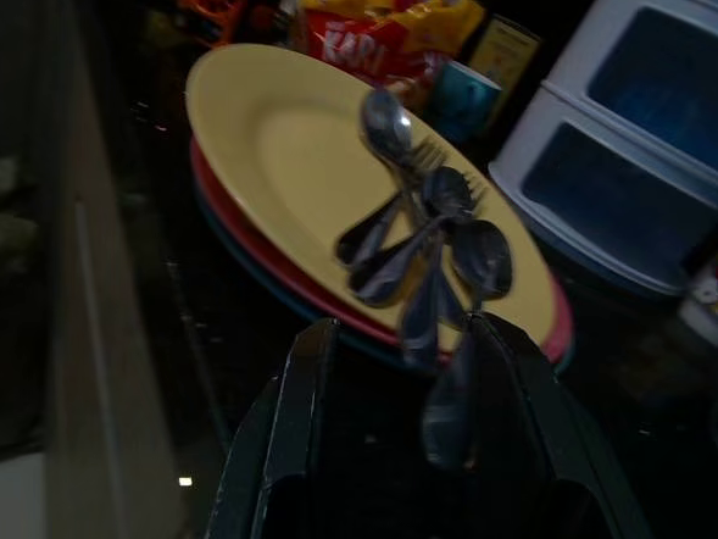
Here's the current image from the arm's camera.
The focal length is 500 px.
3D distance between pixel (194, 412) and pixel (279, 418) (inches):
4
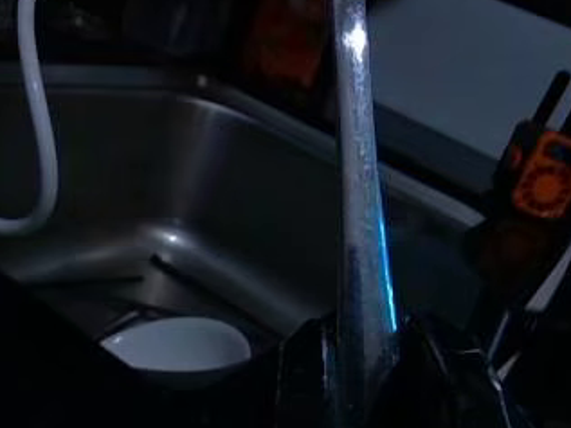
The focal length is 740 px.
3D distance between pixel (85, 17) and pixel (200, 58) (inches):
7
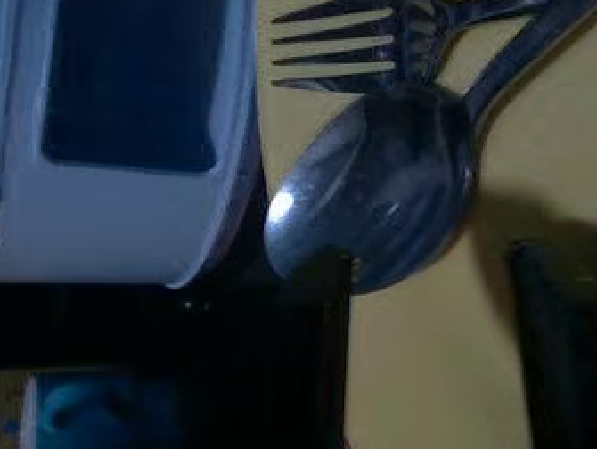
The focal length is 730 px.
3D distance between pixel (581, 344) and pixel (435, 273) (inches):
3
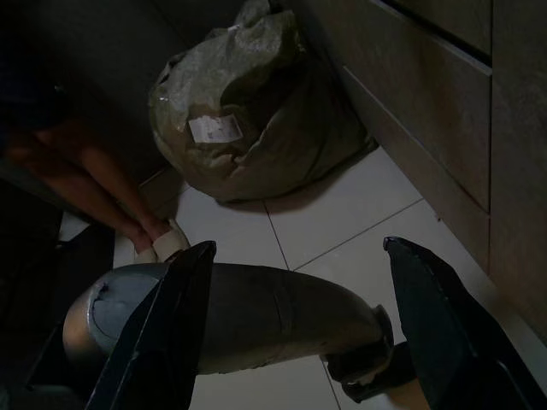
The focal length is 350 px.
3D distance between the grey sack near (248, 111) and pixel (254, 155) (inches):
4
